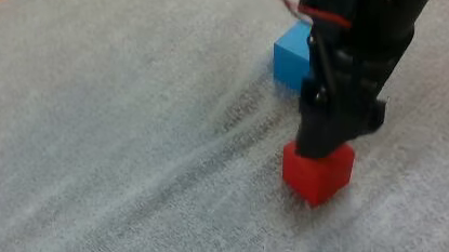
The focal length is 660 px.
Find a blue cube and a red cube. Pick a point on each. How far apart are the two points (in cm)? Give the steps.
Blue cube: pixel (291, 56), depth ≈ 57.4 cm
Red cube: pixel (317, 173), depth ≈ 49.0 cm
Difference in the image plane ≈ 10.8 cm
Depth difference = 57.4 - 49.0 = 8.4 cm
Distance = √(difference in the image plane² + depth difference²) = √(10.8² + 8.4²) = 13.7 cm
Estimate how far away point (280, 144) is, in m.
0.559
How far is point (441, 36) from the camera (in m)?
0.628
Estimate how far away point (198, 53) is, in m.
0.633
